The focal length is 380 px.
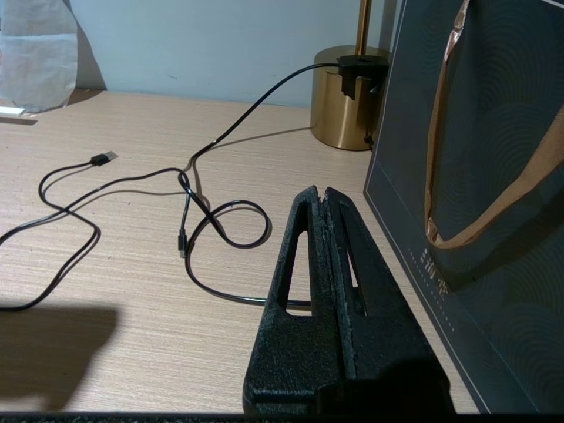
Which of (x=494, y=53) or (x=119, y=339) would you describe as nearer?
(x=494, y=53)

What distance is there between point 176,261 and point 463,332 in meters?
0.269

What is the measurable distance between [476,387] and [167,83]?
613 mm

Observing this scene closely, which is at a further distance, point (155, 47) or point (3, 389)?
point (155, 47)

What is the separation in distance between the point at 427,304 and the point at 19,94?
0.623 meters

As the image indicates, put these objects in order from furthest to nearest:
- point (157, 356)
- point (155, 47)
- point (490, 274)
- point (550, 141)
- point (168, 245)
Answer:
1. point (155, 47)
2. point (168, 245)
3. point (157, 356)
4. point (490, 274)
5. point (550, 141)

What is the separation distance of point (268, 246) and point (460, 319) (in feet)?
0.638

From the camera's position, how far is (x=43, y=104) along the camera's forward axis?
59.4 centimetres

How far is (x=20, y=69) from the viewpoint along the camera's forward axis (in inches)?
21.44

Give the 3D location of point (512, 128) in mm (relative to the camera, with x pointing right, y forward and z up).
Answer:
(134, 216, 48)

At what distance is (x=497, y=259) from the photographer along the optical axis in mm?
245

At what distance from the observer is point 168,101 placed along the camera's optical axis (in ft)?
2.084

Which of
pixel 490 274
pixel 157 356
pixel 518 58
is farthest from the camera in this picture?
pixel 157 356

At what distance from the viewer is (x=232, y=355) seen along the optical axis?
0.313 m

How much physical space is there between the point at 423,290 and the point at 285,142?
295 millimetres

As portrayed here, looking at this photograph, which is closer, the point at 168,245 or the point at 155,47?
the point at 168,245

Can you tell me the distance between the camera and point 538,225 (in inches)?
8.16

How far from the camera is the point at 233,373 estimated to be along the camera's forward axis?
11.83 inches

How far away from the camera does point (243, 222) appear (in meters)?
0.431

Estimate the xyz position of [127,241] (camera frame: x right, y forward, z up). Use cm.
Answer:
(-16.4, 40.4, -3.2)

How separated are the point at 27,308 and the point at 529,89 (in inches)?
16.41

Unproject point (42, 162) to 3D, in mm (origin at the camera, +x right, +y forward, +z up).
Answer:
(-315, 503, 64)

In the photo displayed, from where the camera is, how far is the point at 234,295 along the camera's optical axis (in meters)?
0.354
